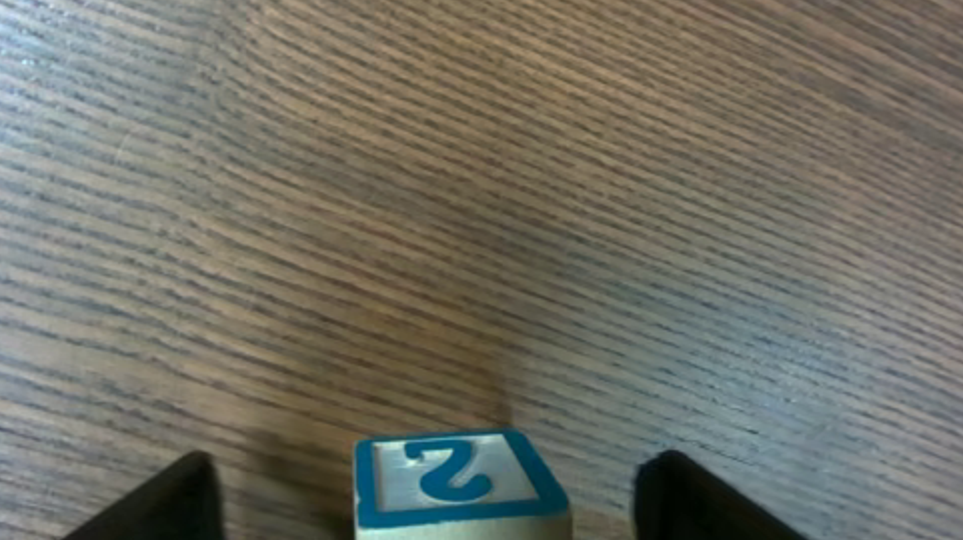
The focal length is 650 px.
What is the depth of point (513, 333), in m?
0.115
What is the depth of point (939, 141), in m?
0.126
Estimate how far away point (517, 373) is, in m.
0.116
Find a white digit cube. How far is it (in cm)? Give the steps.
Position in the image: (463, 517)
Endpoints: (357, 523), (569, 523)
Size in pixels = 569 - 357 = 212 px
Actual size: about 2.8 cm
Distance from the camera = focal length * actual size / size in pixels = 650 * 2.8 / 212 = 8.6 cm
